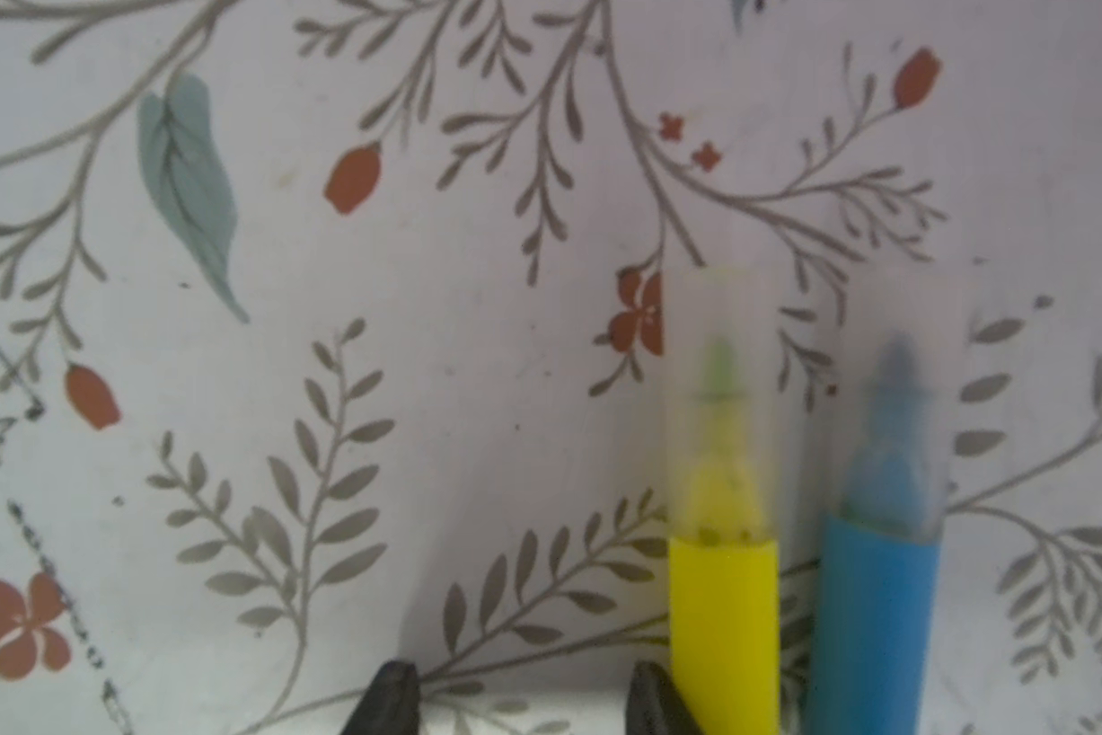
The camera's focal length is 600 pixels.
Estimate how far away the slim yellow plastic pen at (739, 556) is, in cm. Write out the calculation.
True size ≈ 1.6 cm
Edge pixels: (669, 558), (778, 556)
Size in pixels = √((778 - 669)² + (558 - 556)²) = 109 px
Distance from the camera = focal length · true size / size in pixels = 600 · 1.6 / 109 = 8.8 cm
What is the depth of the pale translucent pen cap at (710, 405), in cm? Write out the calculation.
True size ≈ 1.7 cm
Edge pixels: (665, 405), (772, 405)
Size in pixels = 772 - 665 = 107 px
Distance from the camera = focal length · true size / size in pixels = 600 · 1.7 / 107 = 9.5 cm
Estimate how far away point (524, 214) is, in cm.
9.0
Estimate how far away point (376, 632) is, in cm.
9.6
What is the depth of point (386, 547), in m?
0.10
